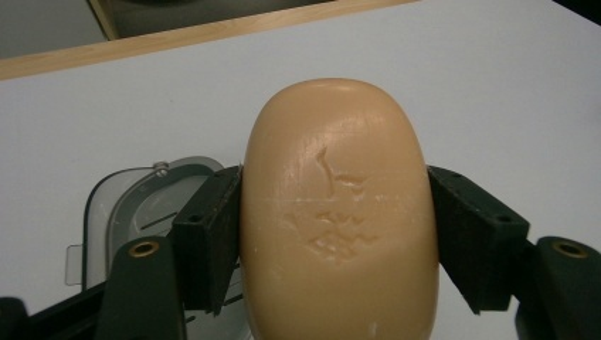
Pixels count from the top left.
Question: At which pixel can you see the tan soap bar, and how far away, in centimetres?
Answer: x=339, y=213, 7.9 cm

Question: Length of the straight line joining the point at x=379, y=153 and the point at x=554, y=217? Report lengths in centimetres.
Answer: 25.0

Question: For this image, determine the depth of the point at x=311, y=114. Report lengths in centimetres.
Answer: 9.0

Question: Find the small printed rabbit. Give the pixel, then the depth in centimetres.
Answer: not in this picture

